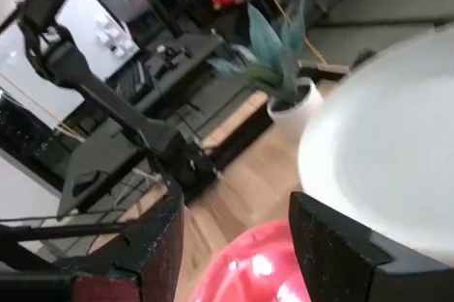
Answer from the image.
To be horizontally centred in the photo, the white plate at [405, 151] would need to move left.
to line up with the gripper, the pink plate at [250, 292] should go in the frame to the left.
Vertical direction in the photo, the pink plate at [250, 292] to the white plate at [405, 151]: up.
